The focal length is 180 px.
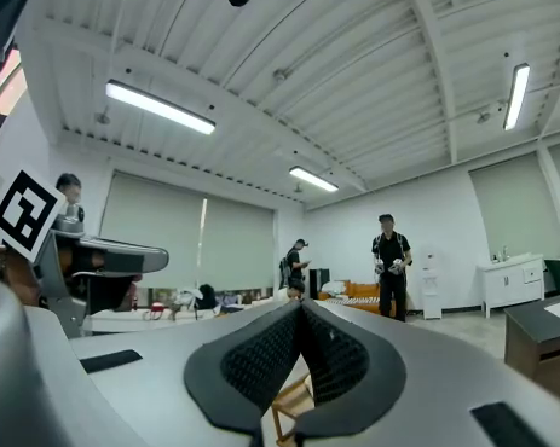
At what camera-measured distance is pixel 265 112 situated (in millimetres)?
1979

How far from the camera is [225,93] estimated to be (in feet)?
5.361

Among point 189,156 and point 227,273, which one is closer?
point 189,156

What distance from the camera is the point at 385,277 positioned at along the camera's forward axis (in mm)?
2052

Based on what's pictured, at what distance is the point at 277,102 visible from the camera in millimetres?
1811

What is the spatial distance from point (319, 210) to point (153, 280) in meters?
3.972

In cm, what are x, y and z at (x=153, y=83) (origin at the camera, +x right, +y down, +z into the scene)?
(-139.7, -143.6, 146.0)

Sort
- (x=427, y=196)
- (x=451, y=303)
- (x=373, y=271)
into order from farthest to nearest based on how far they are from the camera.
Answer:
(x=373, y=271) > (x=427, y=196) > (x=451, y=303)

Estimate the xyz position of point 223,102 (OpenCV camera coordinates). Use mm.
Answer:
(-614, -1234, 1642)

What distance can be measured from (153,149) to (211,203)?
1492mm

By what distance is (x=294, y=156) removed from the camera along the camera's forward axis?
9.234 ft

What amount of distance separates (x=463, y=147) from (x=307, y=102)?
9.707 ft

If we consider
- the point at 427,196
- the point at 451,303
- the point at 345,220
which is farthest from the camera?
the point at 345,220

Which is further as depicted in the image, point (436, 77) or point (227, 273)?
point (227, 273)

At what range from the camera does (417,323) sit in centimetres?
224.8

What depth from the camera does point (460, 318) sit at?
185.7 centimetres

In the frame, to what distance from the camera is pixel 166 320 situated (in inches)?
98.83

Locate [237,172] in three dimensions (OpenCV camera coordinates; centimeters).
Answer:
(-81.8, -96.9, 339.0)

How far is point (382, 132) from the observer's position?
2.137 metres

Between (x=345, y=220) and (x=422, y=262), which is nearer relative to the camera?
(x=422, y=262)

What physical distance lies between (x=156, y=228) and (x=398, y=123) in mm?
4155

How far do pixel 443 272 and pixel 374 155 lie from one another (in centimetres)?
241.7

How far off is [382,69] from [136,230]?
407.9 centimetres
